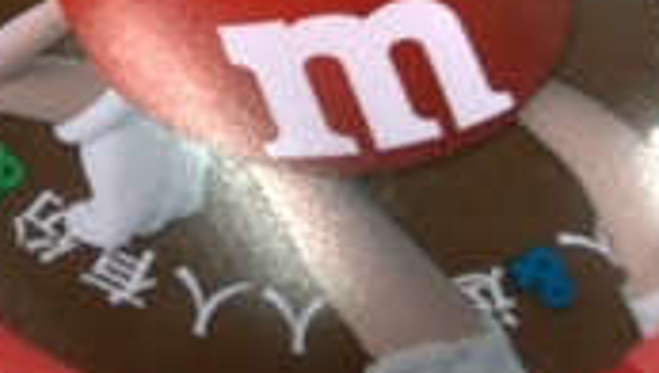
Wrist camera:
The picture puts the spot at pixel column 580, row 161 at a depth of 6 cm.
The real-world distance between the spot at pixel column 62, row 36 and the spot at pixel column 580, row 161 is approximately 4 cm.
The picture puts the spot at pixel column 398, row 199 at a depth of 6 cm.
